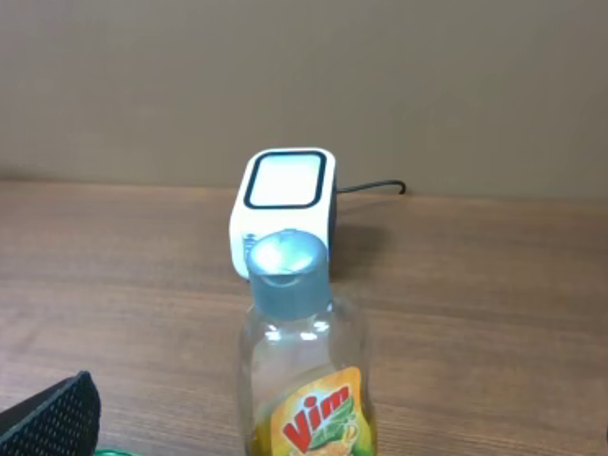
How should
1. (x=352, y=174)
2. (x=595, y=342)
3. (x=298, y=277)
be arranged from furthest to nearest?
(x=352, y=174), (x=595, y=342), (x=298, y=277)

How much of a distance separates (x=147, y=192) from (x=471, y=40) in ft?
1.504

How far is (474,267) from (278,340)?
0.314 metres

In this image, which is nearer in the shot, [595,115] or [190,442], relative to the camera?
[190,442]

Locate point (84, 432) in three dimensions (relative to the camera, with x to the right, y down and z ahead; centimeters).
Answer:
(-3.7, 3.5, 9.6)

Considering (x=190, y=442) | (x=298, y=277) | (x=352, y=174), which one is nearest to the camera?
(x=298, y=277)

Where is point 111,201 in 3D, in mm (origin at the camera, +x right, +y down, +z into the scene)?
(-247, -35, 714)

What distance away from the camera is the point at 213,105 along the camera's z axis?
67.3cm

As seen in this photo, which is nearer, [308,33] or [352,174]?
[308,33]

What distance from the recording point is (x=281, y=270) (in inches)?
7.84

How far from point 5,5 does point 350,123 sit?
47.0 centimetres

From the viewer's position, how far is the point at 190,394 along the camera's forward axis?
1.235ft

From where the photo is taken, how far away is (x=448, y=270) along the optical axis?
0.478 m

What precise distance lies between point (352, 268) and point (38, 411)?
0.427 meters

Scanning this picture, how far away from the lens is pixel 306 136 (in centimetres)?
65.1

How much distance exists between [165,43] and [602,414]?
23.44 inches

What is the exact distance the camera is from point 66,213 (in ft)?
2.283

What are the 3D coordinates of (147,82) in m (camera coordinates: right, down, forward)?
(-0.196, -0.186, 0.688)

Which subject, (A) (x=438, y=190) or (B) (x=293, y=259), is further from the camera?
(A) (x=438, y=190)

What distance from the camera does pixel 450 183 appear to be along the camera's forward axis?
62.0 cm

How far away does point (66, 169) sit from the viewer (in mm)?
799

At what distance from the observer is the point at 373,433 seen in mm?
255

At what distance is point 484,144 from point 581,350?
0.286 m
